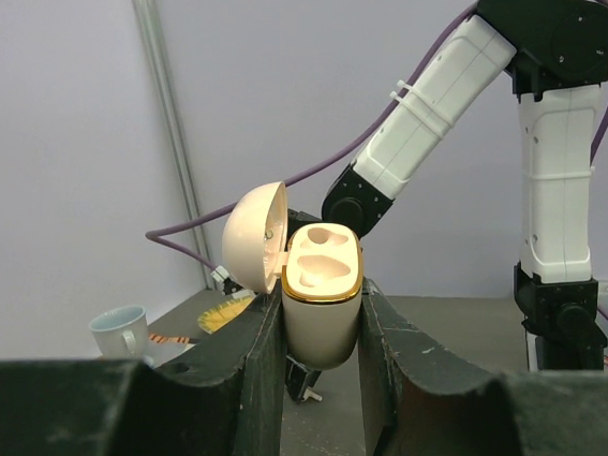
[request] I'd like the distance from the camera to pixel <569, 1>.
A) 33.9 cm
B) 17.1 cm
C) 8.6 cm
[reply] A)
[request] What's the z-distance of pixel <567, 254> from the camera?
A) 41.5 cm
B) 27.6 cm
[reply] A)
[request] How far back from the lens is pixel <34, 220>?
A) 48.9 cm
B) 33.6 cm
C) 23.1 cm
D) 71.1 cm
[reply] D)
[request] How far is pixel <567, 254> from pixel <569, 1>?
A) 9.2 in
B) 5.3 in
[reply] A)
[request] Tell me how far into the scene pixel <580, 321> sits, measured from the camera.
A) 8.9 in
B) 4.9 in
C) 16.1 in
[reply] C)
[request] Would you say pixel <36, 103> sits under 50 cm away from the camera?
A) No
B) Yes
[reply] A)
